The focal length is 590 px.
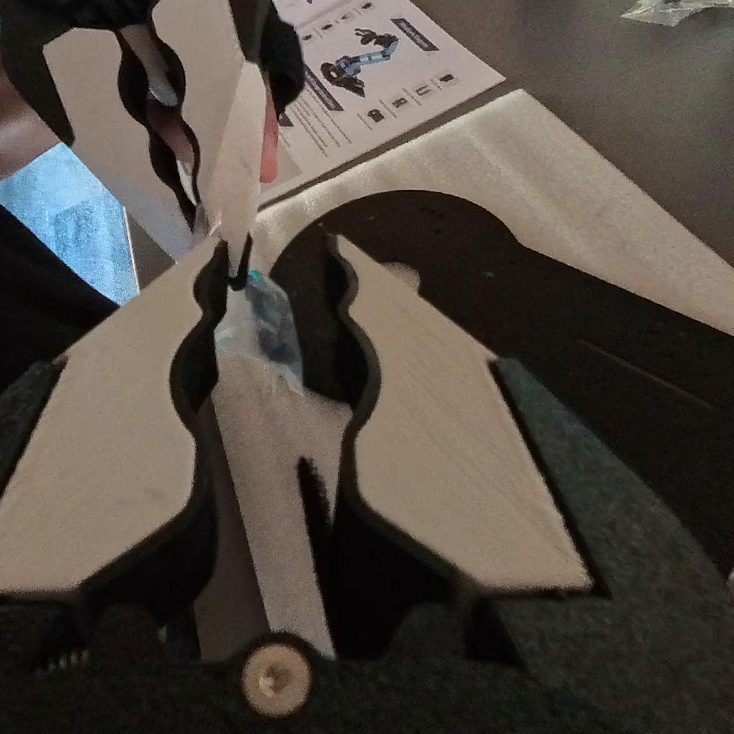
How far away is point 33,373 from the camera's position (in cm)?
8.6

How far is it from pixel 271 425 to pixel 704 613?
10.98 inches

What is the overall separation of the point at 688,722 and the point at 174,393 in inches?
2.68

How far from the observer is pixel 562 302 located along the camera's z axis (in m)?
0.334

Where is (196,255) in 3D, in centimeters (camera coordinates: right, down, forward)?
(-3.6, -2.4, 11.7)

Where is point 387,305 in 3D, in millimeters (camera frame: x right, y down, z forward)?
(3, -12, 109)

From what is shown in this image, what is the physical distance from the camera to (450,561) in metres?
0.070

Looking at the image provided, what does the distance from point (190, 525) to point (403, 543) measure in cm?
2.5

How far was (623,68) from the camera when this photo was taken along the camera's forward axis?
1.383ft

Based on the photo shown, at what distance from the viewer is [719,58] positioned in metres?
0.408

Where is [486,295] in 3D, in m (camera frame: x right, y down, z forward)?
(0.065, -0.043, 0.346)

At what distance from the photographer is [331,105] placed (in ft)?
1.543

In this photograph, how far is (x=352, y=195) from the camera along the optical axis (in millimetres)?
410

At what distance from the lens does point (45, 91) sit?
162 millimetres

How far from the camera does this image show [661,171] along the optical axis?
1.217 feet
